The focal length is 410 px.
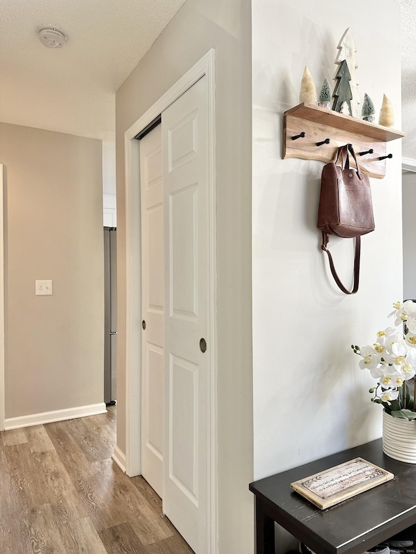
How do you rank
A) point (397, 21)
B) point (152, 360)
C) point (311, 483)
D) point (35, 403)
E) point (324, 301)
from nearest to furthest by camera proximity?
1. point (311, 483)
2. point (324, 301)
3. point (397, 21)
4. point (152, 360)
5. point (35, 403)

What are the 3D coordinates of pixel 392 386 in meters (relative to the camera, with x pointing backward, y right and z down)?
(-1.44, 0.65, 0.38)

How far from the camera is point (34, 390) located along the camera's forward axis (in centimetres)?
341

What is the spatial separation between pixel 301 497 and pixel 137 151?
209cm

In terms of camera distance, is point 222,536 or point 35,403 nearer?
point 222,536

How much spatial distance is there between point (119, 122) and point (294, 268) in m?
1.80

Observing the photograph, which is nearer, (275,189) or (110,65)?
(275,189)

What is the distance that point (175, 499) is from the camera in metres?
1.96

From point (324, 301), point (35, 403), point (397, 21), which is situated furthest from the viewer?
point (35, 403)

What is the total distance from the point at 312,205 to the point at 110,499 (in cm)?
187

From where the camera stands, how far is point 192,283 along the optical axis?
181 cm

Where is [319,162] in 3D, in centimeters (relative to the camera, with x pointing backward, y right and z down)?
(-159, 43, -44)

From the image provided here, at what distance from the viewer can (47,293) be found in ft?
11.4

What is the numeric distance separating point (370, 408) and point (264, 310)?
2.37 feet

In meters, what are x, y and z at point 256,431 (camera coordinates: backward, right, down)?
(-1.41, 0.17, 0.53)

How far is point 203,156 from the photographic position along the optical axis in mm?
1695

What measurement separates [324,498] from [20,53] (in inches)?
102

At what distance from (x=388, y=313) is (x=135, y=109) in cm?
182

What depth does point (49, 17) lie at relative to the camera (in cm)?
197

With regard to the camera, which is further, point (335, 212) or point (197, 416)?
point (197, 416)

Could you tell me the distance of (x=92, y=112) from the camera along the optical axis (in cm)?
310

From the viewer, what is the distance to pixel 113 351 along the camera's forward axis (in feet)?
13.4

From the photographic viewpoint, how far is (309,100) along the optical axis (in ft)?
4.72
